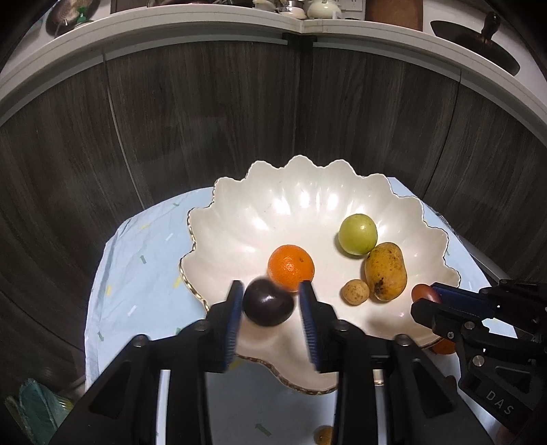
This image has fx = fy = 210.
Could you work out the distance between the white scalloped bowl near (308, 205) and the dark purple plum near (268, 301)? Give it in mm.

approximately 204 mm

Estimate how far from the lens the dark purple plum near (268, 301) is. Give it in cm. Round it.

approximately 10 cm

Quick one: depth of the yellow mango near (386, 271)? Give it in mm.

approximately 184 mm

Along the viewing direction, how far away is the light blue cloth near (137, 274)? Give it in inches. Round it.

approximately 9 in

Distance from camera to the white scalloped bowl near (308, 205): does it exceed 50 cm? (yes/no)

no

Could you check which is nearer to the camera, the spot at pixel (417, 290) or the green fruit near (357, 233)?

the spot at pixel (417, 290)

